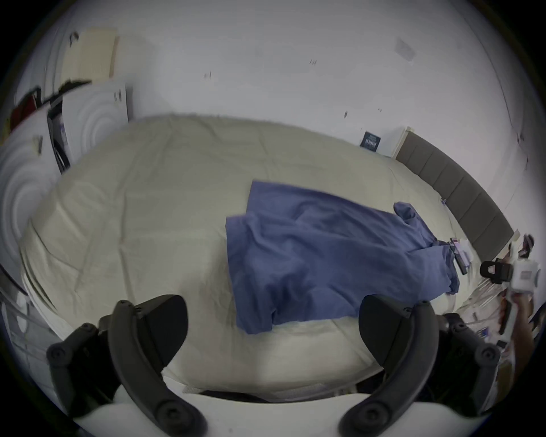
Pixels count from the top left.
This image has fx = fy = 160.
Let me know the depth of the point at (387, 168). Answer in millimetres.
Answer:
746
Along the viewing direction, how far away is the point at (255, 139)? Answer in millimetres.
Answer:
570
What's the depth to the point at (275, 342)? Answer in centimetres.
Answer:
16.0
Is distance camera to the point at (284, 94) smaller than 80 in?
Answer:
Yes.
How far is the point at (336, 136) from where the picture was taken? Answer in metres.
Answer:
1.060
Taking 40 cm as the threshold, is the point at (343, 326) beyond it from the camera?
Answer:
No.
